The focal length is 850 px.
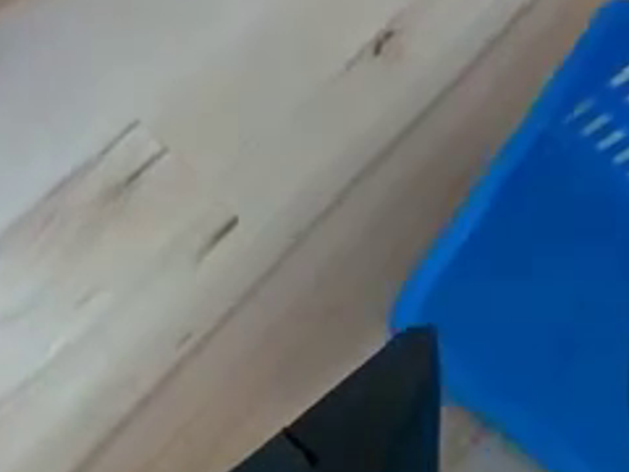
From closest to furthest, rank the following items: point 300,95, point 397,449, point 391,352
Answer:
point 397,449 < point 391,352 < point 300,95

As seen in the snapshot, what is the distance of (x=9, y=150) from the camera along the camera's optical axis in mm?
231

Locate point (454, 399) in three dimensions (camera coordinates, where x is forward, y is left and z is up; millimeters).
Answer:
(230, -39, -45)

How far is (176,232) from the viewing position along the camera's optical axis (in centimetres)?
23.6

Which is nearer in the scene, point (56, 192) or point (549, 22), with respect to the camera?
point (56, 192)

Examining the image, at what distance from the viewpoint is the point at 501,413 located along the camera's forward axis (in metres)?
0.227

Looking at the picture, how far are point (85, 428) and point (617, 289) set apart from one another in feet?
0.525

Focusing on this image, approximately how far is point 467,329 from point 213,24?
0.376 ft

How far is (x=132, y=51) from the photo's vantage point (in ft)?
0.797

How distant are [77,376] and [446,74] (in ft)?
0.450

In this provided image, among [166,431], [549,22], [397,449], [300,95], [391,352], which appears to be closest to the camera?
[397,449]

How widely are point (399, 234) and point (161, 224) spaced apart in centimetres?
6.7

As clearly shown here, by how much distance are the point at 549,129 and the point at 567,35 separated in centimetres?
4.3

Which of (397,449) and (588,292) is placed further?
(588,292)

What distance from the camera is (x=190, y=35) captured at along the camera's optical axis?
0.813 feet

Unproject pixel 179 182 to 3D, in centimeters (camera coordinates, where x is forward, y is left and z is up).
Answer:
(23.8, 3.5, 1.5)

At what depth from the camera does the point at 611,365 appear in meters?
0.256

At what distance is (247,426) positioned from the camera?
0.230 metres

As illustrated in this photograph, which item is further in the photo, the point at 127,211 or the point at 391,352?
the point at 127,211

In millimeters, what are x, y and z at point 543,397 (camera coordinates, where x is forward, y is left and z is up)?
(249, -69, -49)

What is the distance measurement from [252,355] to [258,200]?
43 millimetres

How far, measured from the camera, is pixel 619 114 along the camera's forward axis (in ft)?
0.790

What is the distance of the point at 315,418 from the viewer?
0.080m
